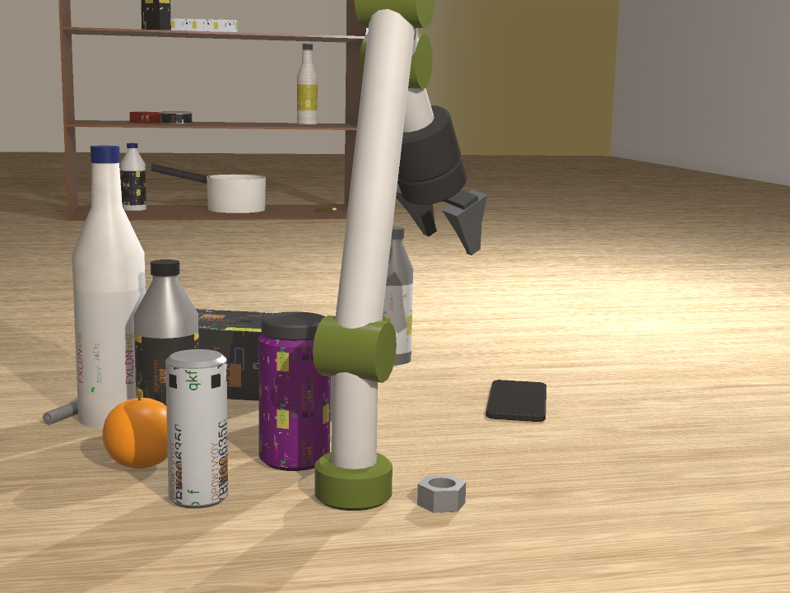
the battery @ (61, 413) z-depth = 116 centimetres
proximity winner the can @ (197, 427) vs the bottle @ (105, 295) = the can
the spot at (428, 571) camera range = 82 centimetres
